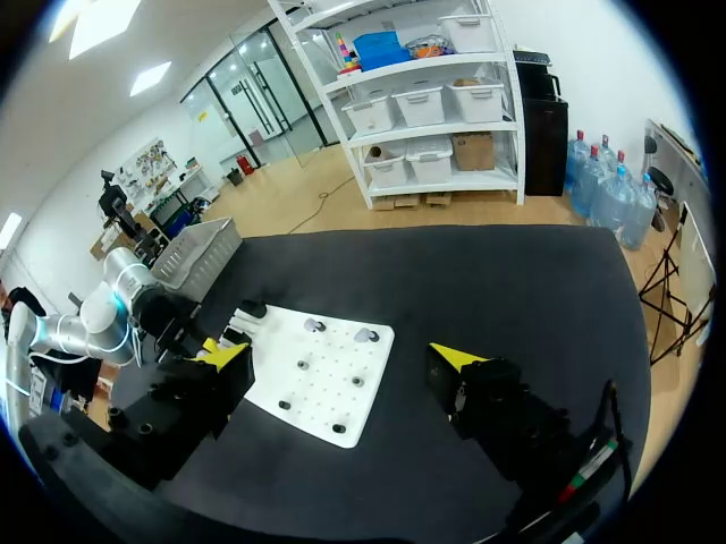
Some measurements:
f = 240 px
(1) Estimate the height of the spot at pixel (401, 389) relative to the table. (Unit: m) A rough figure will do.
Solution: 0.00
